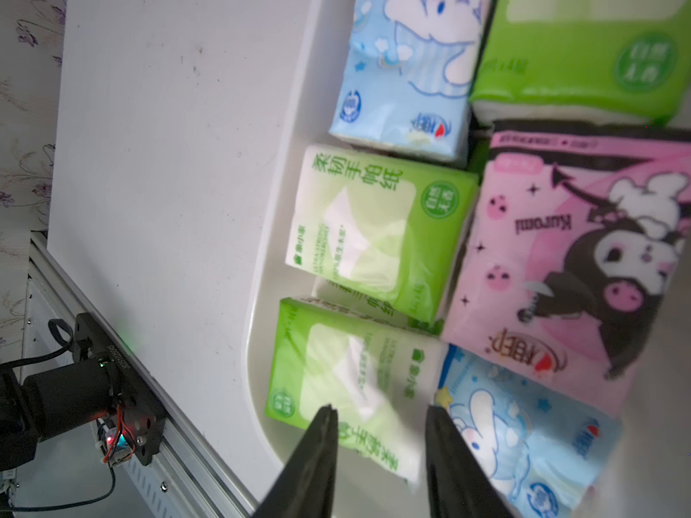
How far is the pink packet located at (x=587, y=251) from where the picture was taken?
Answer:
2.8 in
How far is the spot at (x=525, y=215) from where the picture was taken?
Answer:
3.2 in
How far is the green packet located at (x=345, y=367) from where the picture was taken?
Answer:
4.5 in
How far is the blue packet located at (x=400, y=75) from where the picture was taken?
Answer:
3.8 in
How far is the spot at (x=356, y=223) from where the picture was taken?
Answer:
4.3 in
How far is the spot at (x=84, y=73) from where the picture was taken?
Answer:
14.5 in
